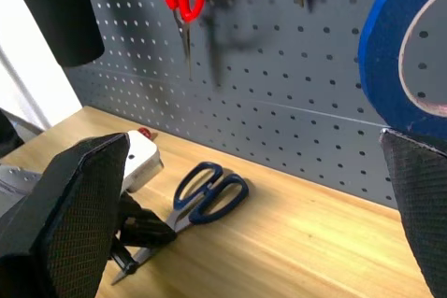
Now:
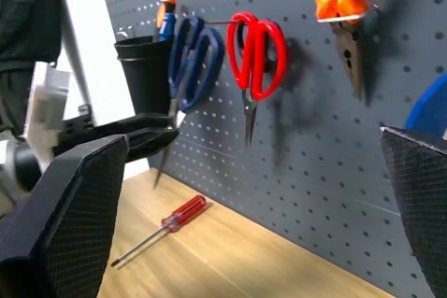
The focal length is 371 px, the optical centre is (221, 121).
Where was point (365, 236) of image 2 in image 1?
[315, 144]
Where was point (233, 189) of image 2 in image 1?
[176, 116]
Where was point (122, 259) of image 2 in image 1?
hidden
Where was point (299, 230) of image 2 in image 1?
[250, 147]
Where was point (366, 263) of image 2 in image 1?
[318, 169]
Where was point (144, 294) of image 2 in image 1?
hidden
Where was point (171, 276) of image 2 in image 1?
hidden
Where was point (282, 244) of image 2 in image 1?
[235, 162]
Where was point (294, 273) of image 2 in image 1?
[250, 188]
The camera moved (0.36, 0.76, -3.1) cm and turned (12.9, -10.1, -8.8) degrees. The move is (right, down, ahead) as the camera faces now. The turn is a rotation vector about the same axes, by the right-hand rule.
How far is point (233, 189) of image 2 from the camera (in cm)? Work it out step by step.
Same point in image 1: (176, 116)
Lens distortion: small
Without the rotation = (176, 116) rotated by (-12.9, 10.1, 8.8) degrees = (236, 198)
Shift in y = 198 - 189 = 9 px, too small to triangulate
Depth by eye ~ 56.5 cm
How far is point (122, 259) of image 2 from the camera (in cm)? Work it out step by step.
Same point in image 1: hidden, so can't triangulate
Depth by eye ~ 52.7 cm
